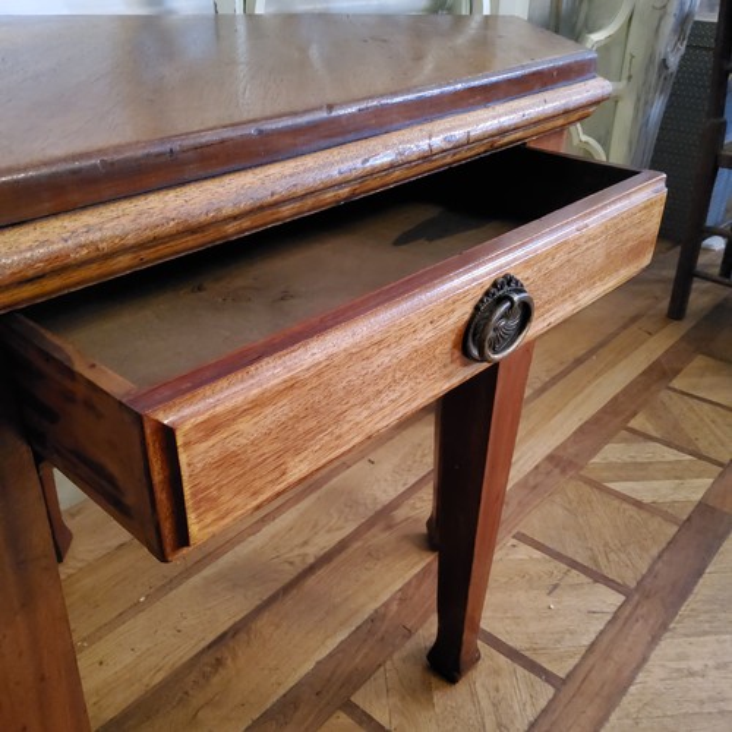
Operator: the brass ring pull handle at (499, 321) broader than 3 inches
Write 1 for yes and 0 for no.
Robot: 0
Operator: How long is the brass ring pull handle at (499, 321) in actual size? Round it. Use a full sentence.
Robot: In real life, the brass ring pull handle at (499, 321) is about 3 inches long.
